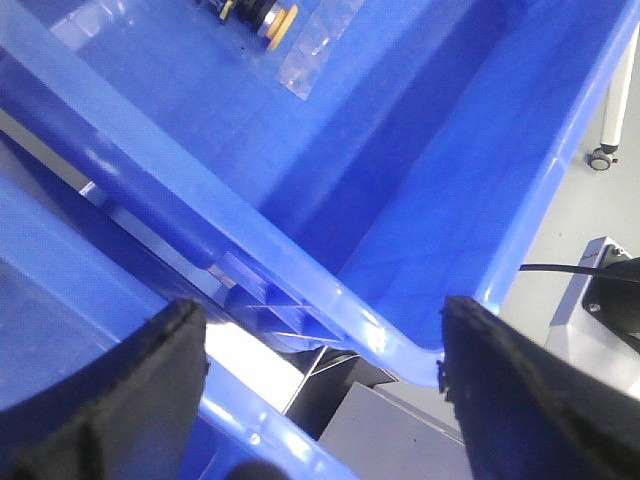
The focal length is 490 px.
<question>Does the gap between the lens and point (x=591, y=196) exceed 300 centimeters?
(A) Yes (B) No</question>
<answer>(B) No</answer>
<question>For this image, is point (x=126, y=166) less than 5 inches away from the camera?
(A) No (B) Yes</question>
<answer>(A) No</answer>
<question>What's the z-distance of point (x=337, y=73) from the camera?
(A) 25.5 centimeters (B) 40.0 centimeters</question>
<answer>(B) 40.0 centimeters</answer>
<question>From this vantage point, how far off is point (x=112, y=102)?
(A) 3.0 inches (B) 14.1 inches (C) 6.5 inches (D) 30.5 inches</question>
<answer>(C) 6.5 inches</answer>
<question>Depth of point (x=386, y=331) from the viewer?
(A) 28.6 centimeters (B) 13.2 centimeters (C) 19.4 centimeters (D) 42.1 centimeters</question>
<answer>(C) 19.4 centimeters</answer>
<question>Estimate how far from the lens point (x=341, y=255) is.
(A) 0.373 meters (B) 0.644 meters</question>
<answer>(A) 0.373 meters</answer>
